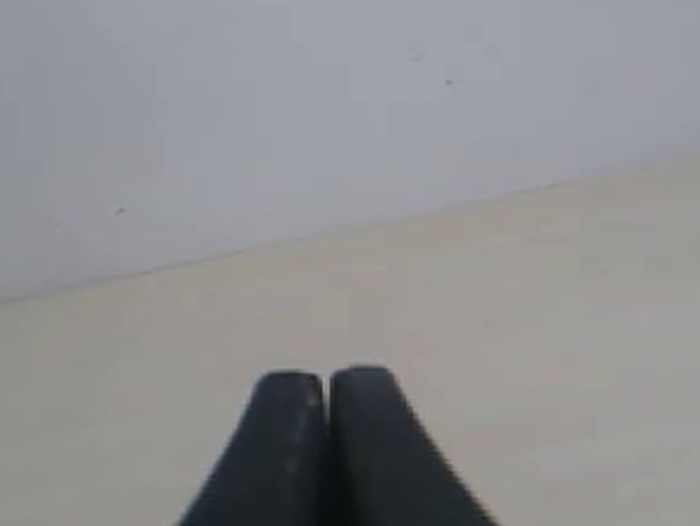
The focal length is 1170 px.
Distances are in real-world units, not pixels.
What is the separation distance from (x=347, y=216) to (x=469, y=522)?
629mm

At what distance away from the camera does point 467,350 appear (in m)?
0.579

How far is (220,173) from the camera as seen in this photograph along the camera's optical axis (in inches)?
27.13

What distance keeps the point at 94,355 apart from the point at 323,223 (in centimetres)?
16.1

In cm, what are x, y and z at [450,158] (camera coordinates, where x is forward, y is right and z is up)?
(70.5, 6.0, 6.2)

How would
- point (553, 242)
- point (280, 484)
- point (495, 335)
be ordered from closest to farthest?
point (280, 484), point (495, 335), point (553, 242)

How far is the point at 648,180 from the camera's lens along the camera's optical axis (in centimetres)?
71.6

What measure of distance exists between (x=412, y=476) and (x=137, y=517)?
43.1 centimetres

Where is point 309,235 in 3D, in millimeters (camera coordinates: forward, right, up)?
(719, -25, 17)

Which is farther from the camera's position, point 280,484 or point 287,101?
point 287,101

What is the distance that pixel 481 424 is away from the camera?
523mm

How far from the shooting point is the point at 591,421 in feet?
1.677

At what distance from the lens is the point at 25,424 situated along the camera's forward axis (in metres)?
0.590

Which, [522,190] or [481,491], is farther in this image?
[522,190]

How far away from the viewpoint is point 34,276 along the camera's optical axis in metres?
0.708

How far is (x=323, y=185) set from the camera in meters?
0.703

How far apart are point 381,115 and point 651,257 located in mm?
171

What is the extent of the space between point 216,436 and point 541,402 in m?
0.148

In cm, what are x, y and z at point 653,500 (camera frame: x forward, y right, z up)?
(46.0, 11.3, -8.8)

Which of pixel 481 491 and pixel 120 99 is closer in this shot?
pixel 481 491

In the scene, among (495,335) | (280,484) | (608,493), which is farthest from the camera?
(495,335)

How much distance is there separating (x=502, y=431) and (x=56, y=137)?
12.17 inches

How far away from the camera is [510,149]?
708 mm
